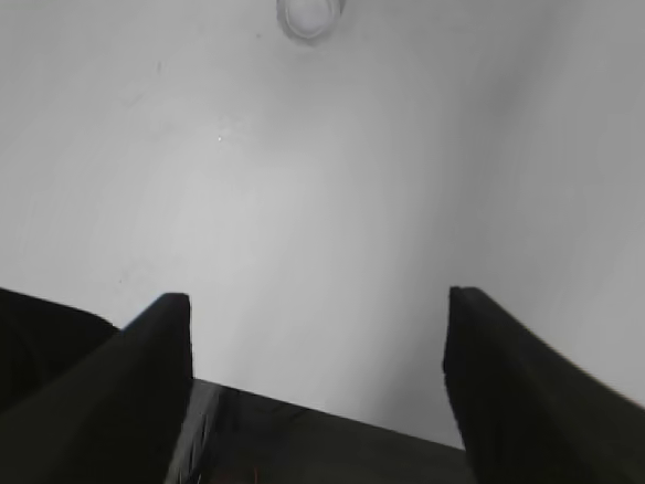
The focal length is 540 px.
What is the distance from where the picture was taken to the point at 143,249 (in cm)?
30.3

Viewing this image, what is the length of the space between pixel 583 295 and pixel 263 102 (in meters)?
0.209

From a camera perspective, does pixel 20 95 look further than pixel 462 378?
Yes

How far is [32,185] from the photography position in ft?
0.950

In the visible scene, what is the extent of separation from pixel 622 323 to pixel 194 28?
0.285 metres

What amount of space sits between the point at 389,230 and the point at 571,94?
0.373ft

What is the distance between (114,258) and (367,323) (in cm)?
14.8

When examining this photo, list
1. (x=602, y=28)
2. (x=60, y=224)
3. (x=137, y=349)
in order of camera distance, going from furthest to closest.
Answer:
(x=60, y=224)
(x=602, y=28)
(x=137, y=349)

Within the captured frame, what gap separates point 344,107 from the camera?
0.271 m

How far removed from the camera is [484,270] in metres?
0.306

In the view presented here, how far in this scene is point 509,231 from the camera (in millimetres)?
297

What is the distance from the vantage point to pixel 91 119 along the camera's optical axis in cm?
27.5

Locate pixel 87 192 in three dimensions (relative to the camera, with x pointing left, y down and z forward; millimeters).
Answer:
(125, -26, 291)

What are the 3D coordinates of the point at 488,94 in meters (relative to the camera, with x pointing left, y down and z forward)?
(-0.083, -0.073, 0.267)

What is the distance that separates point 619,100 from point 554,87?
0.033 m

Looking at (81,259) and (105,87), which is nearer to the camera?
(105,87)

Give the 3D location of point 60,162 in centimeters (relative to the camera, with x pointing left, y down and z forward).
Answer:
(13.7, -4.1, 28.5)

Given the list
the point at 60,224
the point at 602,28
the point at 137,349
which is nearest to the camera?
the point at 137,349

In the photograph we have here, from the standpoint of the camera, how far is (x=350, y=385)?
0.336m

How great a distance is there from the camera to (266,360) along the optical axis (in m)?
0.330

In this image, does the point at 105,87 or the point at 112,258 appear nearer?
the point at 105,87

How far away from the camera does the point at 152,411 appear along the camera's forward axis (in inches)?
3.82

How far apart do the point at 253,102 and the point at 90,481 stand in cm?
22.3
